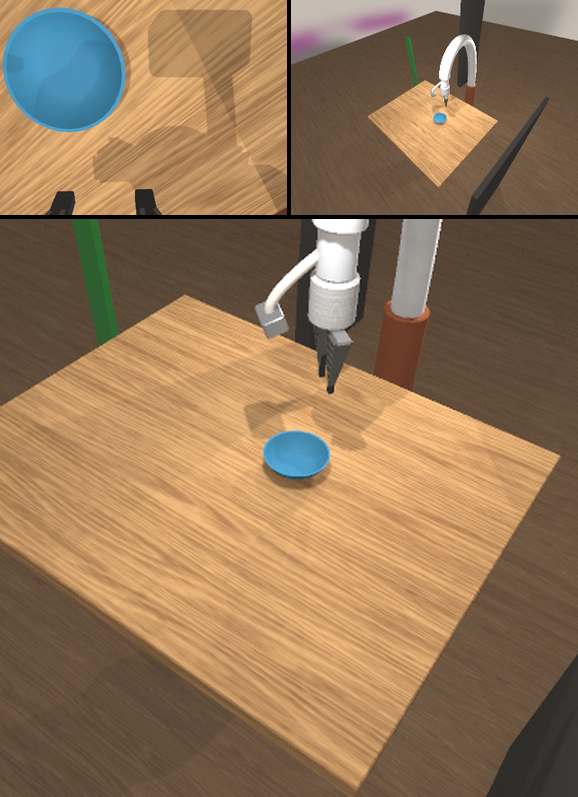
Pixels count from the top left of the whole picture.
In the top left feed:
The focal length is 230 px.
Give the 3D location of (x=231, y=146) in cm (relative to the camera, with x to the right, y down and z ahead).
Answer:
(9.1, 4.2, 24.9)

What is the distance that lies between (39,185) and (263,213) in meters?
0.26

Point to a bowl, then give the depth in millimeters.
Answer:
(64,70), 205 millimeters

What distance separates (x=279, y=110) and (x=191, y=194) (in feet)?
0.41

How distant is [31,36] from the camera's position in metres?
0.18

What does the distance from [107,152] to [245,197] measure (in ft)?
0.55

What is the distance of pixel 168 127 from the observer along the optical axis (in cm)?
23.6

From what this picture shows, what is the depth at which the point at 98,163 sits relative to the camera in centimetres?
23.9

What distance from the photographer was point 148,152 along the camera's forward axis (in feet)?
0.79

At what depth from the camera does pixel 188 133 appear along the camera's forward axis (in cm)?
24.0

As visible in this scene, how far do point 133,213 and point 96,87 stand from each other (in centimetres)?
15.6

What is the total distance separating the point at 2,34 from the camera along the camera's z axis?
0.638 ft

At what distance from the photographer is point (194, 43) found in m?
0.21

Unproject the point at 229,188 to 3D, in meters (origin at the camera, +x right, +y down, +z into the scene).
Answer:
(0.095, 0.092, 0.264)

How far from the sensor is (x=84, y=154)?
235 mm
